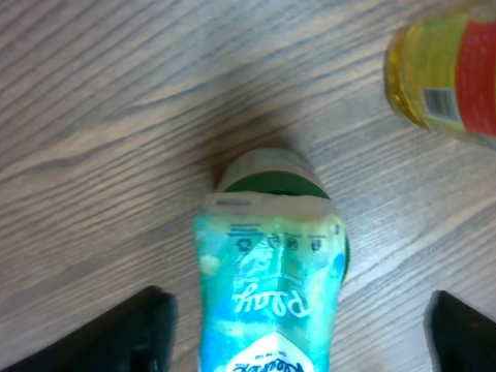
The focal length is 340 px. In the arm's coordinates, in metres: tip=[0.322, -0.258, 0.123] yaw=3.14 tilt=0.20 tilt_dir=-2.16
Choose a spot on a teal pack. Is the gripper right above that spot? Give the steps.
Teal pack: at (270, 237)
Going straight down, the gripper lands at: (288, 268)
Gap right in the picture ≈ -0.006 m
Gap up in the picture ≈ 0.010 m
Picture right, in the arm's axes = (cos(yaw), sin(yaw)) = (cos(3.14), sin(3.14)) = (-1.000, 0.002)
Picture up, in the arm's axes = (-sin(yaw), cos(yaw)) = (-0.002, -1.000)
Move = gap right * picture right + gap up * picture up = -0.006 * (-1.000, 0.002) + 0.010 * (-0.002, -1.000) = (0.006, -0.010) m
Goal = tip + move = (0.322, -0.258) + (0.006, -0.010) = (0.328, -0.268) m
Length of the move = sqrt(0.006^2 + (-0.010)^2) = 0.012 m
Lined up (within 0.02 m)? 0.012 < 0.02, so yes
